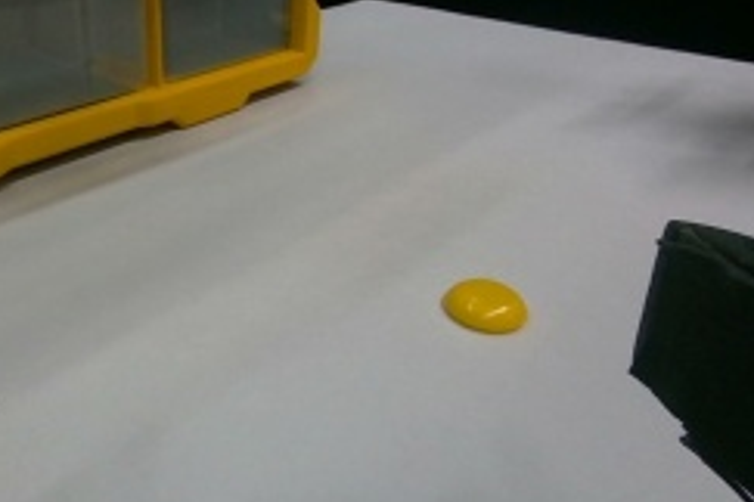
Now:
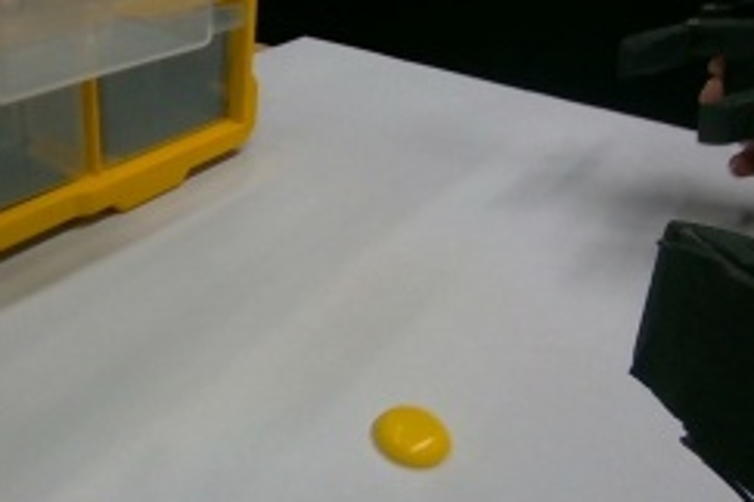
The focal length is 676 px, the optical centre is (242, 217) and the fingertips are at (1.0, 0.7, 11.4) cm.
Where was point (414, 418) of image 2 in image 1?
[489, 289]
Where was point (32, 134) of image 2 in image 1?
[95, 56]
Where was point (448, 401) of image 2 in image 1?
[524, 278]
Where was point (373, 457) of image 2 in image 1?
[444, 322]
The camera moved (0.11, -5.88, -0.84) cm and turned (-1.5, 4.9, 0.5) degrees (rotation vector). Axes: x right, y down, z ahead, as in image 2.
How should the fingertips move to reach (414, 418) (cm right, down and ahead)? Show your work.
Match in image 1: (489, 289)
Lens distortion: small
Corrected for the turn = (489, 289) rotated by (1.5, -4.9, -0.5) degrees = (425, 268)
Shift in y = 268 - 418 = -150 px
Pixels from centre = 268 - 217 = 51 px
Depth = (focal length · move down - pixels from centre · move ahead) / shift = (676 · (-5.88) - 51 · (-0.84)) / (-150) = (-3974.88 - (-42.84)) / (-150) = -3932.04 / (-150) = 26.2 cm
Right of the camera = (x - centre x) · depth / focal length = (414 - 242) · 26.2 / 676 = 6.7 cm
Down from the camera = (y - centre y) · depth / focal length = (418 - 217) · 26.2 / 676 = 7.8 cm
Offset = (right, down, depth) - fingertips = (6.7, 7.8, 26.2) - (1.0, 0.7, 11.4) = (5.7, 7.1, 14.8) cm
Is that point where the fingertips would close? no
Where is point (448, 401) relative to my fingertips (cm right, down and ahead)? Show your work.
Match in image 1: (524, 278)
Lens distortion: small
Corrected for the turn = (524, 278) rotated by (1.5, -4.9, -0.5) degrees = (458, 256)
Shift in y = 256 - 401 = -145 px
Pixels from centre = 256 - 217 = 39 px
Depth = (focal length · move down - pixels from centre · move ahead) / shift = (676 · (-5.88) - 39 · (-0.84)) / (-145) = (-3974.88 - (-32.76)) / (-145) = -3942.12 / (-145) = 27.2 cm
Right of the camera = (x - centre x) · depth / focal length = (448 - 242) · 27.2 / 676 = 8.3 cm
Down from the camera = (y - centre y) · depth / focal length = (401 - 217) · 27.2 / 676 = 7.4 cm
Offset = (right, down, depth) - fingertips = (8.3, 7.4, 27.2) - (1.0, 0.7, 11.4) = (7.3, 6.7, 15.8) cm
Is that point where the fingertips would close? no
